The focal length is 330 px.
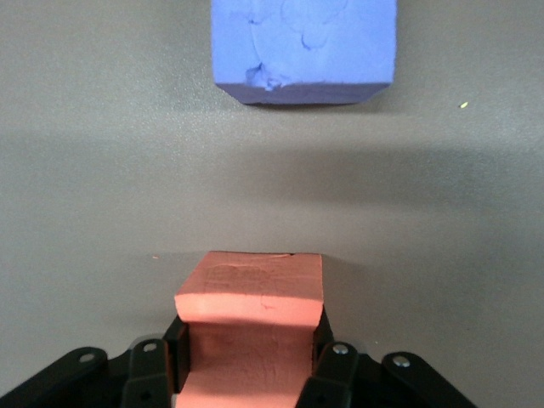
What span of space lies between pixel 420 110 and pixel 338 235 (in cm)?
7.6

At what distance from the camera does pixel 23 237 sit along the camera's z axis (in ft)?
0.64

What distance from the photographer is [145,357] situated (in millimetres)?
109

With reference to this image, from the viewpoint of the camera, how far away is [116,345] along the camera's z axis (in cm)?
20.5

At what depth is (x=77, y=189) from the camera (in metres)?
0.19

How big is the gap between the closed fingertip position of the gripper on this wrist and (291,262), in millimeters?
39

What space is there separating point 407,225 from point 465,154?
1.82 inches

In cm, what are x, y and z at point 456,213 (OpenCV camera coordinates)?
(9.7, 0.3, 17.4)

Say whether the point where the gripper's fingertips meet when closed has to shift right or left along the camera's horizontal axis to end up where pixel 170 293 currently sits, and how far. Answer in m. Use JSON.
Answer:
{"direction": "left", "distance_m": 0.052}

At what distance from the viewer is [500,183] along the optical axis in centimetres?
16.9

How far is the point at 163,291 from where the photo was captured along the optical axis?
0.20 m

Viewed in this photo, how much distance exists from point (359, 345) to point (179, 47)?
0.19 m

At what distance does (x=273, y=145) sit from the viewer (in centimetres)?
17.4

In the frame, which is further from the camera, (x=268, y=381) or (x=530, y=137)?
(x=530, y=137)

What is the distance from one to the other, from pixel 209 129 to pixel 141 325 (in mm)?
126

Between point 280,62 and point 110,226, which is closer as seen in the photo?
point 280,62

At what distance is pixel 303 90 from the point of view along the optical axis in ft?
0.42

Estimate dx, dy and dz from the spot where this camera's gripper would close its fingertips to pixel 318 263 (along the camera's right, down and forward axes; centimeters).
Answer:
(3.3, -3.4, 0.4)

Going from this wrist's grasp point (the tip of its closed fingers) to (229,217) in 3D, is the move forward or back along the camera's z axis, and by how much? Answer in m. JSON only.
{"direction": "forward", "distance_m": 0.019}

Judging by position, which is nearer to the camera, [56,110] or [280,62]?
[280,62]

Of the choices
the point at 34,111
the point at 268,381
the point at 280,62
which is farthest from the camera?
the point at 34,111

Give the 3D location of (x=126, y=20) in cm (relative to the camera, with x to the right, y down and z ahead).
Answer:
(-7.6, -9.6, 16.7)

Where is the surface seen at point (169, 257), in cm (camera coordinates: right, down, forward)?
(-6.1, 2.9, 19.1)

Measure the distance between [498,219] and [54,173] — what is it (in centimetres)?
24.5

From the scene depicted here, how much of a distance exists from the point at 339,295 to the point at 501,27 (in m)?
0.16

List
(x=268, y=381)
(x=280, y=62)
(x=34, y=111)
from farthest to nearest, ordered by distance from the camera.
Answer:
(x=34, y=111) > (x=268, y=381) > (x=280, y=62)

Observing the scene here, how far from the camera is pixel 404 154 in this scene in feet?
0.56
